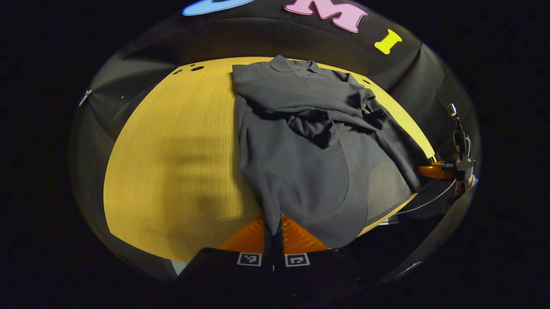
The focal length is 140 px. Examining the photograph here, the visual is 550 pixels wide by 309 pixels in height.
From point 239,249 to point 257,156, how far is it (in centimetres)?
12.4

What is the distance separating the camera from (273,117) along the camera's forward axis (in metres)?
0.223

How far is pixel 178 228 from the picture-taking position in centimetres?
11.9

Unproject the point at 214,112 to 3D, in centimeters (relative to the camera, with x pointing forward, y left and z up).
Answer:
(23.1, 11.5, 9.9)

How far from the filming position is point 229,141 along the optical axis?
0.198 m

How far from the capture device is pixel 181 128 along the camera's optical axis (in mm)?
204

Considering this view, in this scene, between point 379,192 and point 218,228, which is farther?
point 379,192

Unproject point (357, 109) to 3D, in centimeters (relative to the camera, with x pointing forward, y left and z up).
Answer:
(22.6, -16.6, 11.1)

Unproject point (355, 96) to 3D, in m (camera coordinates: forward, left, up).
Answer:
(0.242, -0.180, 0.157)

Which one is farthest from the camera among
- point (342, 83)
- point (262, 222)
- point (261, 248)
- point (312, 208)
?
point (342, 83)

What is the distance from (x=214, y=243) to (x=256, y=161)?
12.8cm

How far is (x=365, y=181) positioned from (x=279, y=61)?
1.706ft

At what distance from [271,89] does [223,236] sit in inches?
10.68

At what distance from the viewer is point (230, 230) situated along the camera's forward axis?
0.433 ft

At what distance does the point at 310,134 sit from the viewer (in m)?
0.204

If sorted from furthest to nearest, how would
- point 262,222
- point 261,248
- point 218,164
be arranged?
1. point 218,164
2. point 262,222
3. point 261,248

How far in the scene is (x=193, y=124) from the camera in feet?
0.692

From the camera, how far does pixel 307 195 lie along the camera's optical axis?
0.161m

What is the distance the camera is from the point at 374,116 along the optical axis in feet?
0.757

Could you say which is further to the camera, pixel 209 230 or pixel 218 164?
pixel 218 164

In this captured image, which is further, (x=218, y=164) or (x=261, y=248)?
(x=218, y=164)

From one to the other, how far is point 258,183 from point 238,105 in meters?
0.167

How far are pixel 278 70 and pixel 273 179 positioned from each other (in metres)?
0.408
